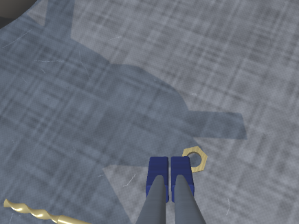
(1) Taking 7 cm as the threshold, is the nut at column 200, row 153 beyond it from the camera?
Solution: Yes.
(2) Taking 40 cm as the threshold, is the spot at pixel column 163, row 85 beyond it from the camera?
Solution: No.
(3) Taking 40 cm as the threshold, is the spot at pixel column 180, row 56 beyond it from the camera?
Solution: No.
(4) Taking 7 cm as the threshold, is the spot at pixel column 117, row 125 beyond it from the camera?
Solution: Yes.
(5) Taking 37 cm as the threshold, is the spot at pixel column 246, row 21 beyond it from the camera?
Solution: No.
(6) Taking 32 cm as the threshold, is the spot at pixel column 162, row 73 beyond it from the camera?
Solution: No.
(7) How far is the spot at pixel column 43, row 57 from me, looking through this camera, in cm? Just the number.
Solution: 17.3
